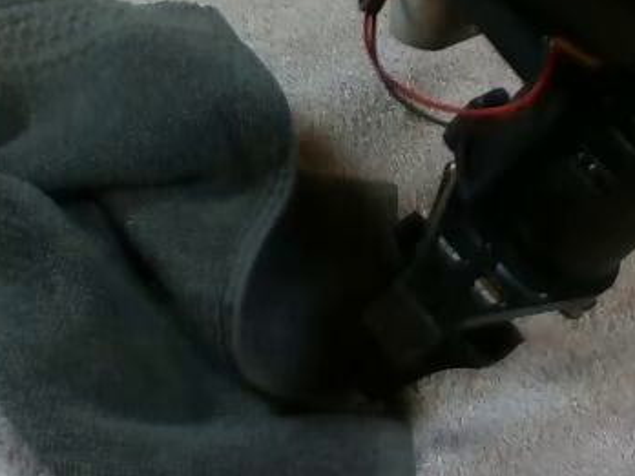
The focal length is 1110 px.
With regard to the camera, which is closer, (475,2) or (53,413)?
(475,2)

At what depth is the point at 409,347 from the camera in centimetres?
34.4

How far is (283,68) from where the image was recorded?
0.458m

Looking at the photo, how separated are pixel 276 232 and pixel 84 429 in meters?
0.090

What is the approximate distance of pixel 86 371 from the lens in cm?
35.6

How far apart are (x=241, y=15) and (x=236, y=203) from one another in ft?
0.404

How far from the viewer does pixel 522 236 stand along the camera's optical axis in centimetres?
30.3

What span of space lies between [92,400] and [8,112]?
97 mm

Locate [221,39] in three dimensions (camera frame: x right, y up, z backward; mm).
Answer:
(-31, 64, -371)

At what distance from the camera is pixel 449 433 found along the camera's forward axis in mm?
386

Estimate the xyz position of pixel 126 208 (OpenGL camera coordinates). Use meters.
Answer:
(-0.063, 0.009, -0.374)

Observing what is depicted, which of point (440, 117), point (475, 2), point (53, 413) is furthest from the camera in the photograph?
point (440, 117)

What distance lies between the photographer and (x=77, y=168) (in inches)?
14.48

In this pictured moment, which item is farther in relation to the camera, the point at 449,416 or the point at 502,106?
the point at 449,416

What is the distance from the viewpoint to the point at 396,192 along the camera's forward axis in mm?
430

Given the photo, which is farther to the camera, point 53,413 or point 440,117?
point 440,117

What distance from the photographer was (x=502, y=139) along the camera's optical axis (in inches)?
11.59

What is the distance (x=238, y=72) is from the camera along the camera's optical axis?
1.203 ft

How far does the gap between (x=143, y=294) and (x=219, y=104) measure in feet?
0.220

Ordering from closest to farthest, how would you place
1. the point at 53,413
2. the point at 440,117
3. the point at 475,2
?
the point at 475,2, the point at 53,413, the point at 440,117

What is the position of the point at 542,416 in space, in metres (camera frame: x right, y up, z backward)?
(0.082, -0.065, -0.397)

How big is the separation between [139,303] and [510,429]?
0.138 metres

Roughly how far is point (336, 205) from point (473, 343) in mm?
88
